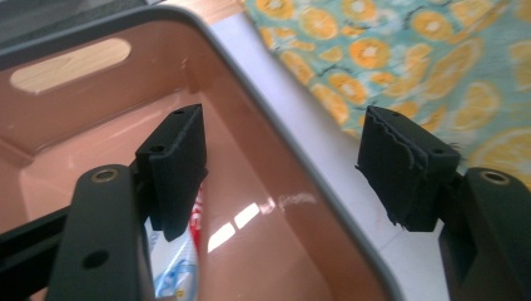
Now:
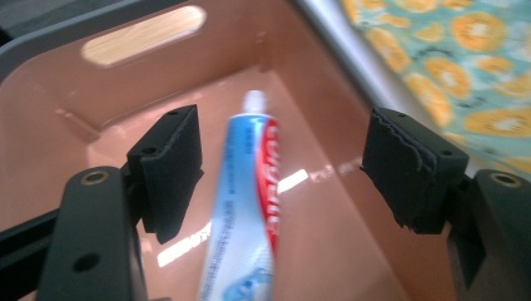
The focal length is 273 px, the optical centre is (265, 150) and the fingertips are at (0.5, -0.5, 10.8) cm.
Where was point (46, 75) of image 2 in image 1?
out of view
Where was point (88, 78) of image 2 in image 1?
[18, 105]
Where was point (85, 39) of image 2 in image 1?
[15, 68]
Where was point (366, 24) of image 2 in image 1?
[278, 48]
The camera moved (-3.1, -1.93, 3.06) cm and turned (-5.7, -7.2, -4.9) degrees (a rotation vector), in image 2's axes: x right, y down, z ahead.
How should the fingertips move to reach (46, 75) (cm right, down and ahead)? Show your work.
Match in image 1: out of view, so can't triangulate
Depth ≈ 17.8 cm
Right of the camera = (x - centre x) * depth / focal length = (46 - 265) * 17.8 / 273 = -14.3 cm
Down from the camera = (y - centre y) * depth / focal length = (75 - 150) * 17.8 / 273 = -4.9 cm
Offset = (right, down, depth) - fingertips = (-14.3, -4.9, 17.8) - (0.5, -0.5, 10.8) = (-14.8, -4.4, 7.0) cm
Would closing now pinch that exact spot? no
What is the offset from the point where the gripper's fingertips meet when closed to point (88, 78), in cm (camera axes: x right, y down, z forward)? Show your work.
Match in image 1: (18, 105)
Lens distortion: small
Corrected for the turn = (18, 105) rotated by (5.7, 7.2, 4.9) degrees = (75, 64)
Parallax in y = 64 - 78 = -14 px
Pixels from centre = 64 - 150 = -86 px
Depth = (focal length * move down - pixels from centre * move ahead) / parallax = (273 * (-1.93) - (-86) * 3.06) / (-14) = (-526.89 - (-263.16)) / (-14) = -263.73 / (-14) = 18.8 cm
Right of the camera ≈ -12.3 cm
Down from the camera ≈ -5.1 cm
Offset = (right, down, depth) - fingertips = (-12.3, -5.1, 18.8) - (0.5, -0.5, 10.8) = (-12.8, -4.6, 8.0) cm
Would closing now pinch that exact spot? no
